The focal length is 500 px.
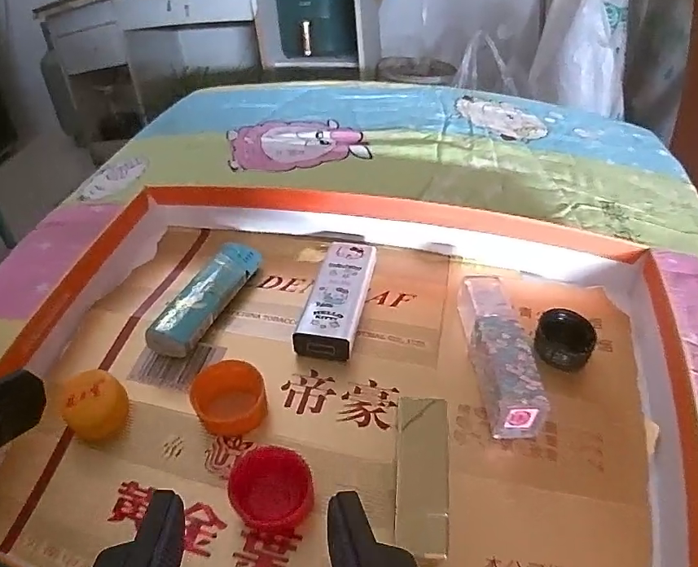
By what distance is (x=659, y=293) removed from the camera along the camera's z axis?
0.718ft

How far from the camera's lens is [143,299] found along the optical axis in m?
0.253

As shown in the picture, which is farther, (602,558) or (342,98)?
(342,98)

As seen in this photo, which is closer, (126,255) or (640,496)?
(640,496)

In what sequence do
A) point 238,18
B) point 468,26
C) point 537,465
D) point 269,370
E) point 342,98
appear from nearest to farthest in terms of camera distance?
point 537,465, point 269,370, point 342,98, point 238,18, point 468,26

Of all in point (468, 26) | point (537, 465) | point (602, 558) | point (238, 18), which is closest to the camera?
point (602, 558)

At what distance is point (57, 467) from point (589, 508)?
22.0 cm

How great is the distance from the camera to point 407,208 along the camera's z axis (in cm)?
26.9

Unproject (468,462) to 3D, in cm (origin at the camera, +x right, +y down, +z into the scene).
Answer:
(4.8, 6.6, 18.1)

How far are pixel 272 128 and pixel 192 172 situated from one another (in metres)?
0.096

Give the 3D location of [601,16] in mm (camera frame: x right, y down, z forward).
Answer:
(645, -680, 1009)

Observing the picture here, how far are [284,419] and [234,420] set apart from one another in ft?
0.073

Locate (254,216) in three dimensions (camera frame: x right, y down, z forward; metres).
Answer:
(-0.054, -0.040, 0.292)

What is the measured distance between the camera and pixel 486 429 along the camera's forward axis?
0.627 feet

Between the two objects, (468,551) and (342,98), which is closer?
(468,551)

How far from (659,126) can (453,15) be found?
0.880 m

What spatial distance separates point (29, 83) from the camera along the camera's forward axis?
215.4cm

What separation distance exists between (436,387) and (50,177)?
223.0 centimetres

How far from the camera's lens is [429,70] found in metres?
1.728

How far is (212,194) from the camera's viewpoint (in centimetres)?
29.0

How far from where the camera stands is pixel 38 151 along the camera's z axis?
2.176 m

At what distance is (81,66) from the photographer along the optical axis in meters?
1.623

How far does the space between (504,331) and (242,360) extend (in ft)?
0.362
